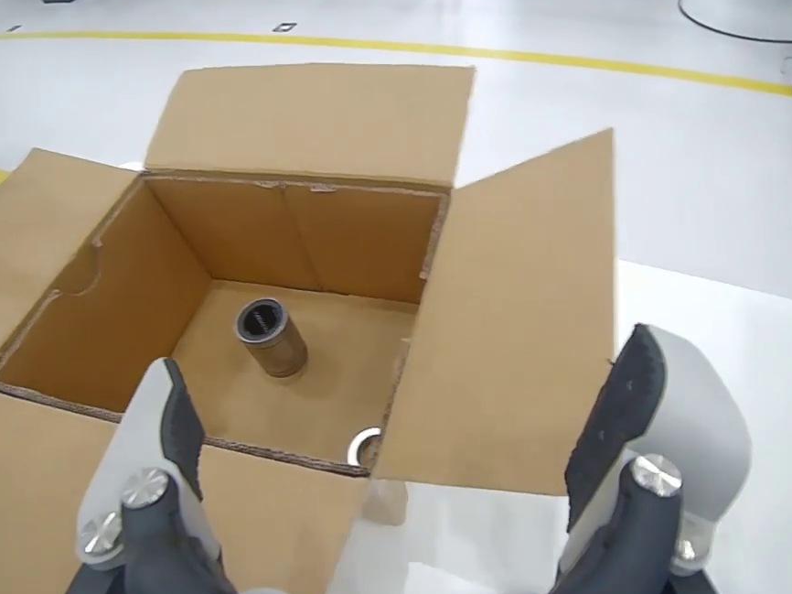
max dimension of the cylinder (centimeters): 8.3
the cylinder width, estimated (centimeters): 4.7
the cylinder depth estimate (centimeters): 39.9
